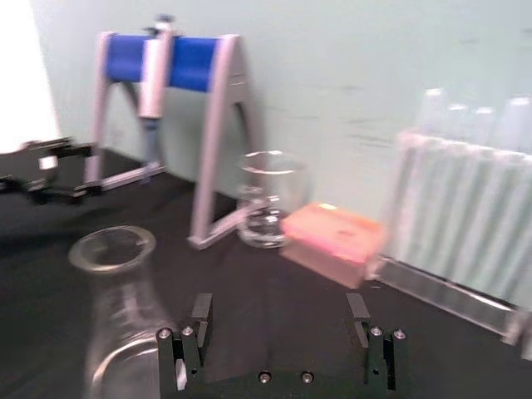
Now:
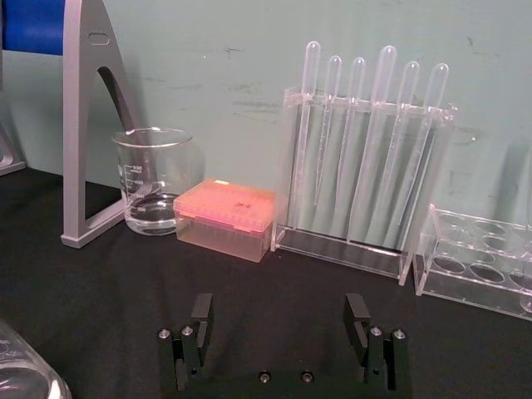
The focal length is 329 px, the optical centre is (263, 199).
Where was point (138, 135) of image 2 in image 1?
[258, 159]
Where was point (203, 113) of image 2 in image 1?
[317, 142]
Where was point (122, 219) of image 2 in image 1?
[237, 229]
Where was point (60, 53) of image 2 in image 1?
[207, 91]
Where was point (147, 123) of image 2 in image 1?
[267, 145]
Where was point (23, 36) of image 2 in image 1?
[184, 77]
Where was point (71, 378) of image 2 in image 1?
hidden
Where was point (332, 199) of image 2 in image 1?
[437, 239]
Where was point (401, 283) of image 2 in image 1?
[506, 341]
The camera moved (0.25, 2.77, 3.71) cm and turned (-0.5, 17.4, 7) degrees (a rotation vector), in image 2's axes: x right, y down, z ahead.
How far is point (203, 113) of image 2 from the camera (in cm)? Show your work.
Match in image 1: (317, 142)
Lens distortion: small
Without the rotation = (317, 142) rotated by (0.5, -17.4, -7) degrees = (209, 139)
Shift in y = 139 - 113 = 26 px
Pixels from centre = 139 - 199 = -60 px
Depth = (focal length * move down - pixels from centre * move ahead) / shift = (329 * 2.77 - (-60) * 3.71) / 26 = (911.33 - (-222.6)) / 26 = 1133.93 / 26 = 43.6 cm
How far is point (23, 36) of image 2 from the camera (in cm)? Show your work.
Match in image 1: (184, 77)
Lens distortion: small
Without the rotation = (184, 77) rotated by (0.5, -17.4, -7) degrees = (48, 75)
Shift in y = 75 - 36 = 39 px
Pixels from centre = 75 - 199 = -124 px
Depth = (focal length * move down - pixels from centre * move ahead) / shift = (329 * 2.77 - (-124) * 3.71) / 39 = (911.33 - (-460.04)) / 39 = 1371.37 / 39 = 35.2 cm
